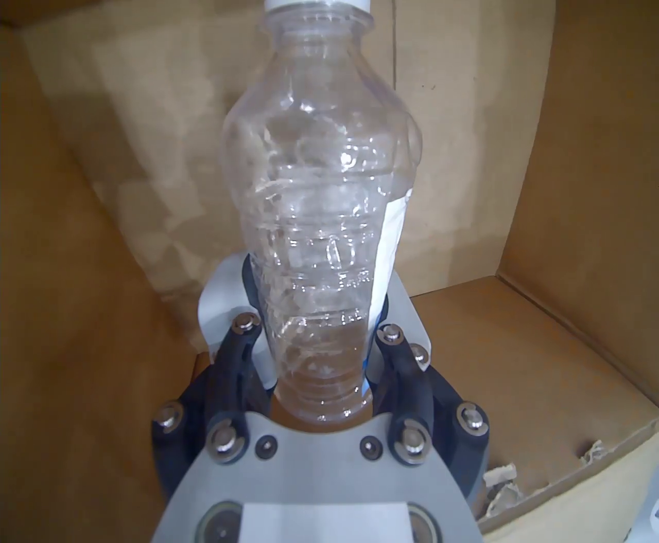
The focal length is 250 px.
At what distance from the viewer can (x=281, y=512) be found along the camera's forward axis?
5.2 cm

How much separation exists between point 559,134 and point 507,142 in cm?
3.8

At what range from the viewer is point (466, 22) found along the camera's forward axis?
125mm

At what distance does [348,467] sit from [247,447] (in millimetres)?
26

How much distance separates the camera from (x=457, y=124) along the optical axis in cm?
15.6

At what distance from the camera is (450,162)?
171mm

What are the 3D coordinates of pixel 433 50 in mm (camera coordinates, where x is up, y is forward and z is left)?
(128, 132, -64)

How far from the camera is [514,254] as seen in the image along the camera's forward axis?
0.224 metres

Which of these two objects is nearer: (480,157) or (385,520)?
(385,520)

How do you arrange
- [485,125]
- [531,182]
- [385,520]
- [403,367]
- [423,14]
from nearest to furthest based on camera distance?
[385,520] → [403,367] → [423,14] → [485,125] → [531,182]

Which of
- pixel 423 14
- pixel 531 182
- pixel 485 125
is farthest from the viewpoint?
pixel 531 182

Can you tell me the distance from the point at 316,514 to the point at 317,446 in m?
0.013

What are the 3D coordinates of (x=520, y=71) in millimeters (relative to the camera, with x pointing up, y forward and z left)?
(133, 146, -130)

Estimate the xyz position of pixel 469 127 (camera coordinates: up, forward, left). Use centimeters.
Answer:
(9.8, 15.9, -10.0)

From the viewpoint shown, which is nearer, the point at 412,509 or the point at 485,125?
the point at 412,509

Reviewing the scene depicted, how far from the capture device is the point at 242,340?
0.082m

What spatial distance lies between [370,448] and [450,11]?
206 millimetres

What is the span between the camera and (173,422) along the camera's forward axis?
0.215 ft

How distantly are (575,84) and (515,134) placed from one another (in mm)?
47

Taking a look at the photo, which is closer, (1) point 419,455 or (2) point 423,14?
(1) point 419,455

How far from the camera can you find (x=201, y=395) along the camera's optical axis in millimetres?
75

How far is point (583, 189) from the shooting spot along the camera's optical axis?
163mm

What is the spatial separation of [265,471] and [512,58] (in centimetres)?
24.2
